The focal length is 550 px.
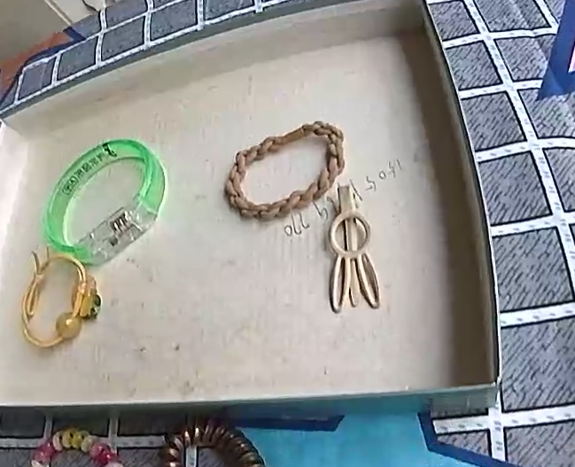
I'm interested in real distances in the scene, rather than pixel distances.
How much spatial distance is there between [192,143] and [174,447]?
169 mm

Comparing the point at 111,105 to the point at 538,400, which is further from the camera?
the point at 111,105

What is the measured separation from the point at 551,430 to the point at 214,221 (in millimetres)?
180

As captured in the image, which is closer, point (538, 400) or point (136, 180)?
point (538, 400)

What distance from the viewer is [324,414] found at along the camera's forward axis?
0.664 feet

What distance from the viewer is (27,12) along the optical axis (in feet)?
3.584

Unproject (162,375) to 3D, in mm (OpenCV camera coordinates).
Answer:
(-57, 64, 239)

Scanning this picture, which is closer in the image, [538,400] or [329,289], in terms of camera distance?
[538,400]

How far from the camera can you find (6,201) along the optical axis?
0.339m

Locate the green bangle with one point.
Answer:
[108, 200]

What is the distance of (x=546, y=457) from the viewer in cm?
17.5

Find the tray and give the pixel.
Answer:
(205,393)

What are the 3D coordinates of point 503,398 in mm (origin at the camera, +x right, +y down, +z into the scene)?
(85, 58, 192)

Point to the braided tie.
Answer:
[283,169]

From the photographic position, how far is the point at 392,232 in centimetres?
23.5

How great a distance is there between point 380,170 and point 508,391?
11.3 centimetres

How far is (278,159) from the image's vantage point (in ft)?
0.898

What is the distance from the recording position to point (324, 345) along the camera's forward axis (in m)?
0.221

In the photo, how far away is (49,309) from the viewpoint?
28.2cm

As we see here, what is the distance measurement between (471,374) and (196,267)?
0.137 meters
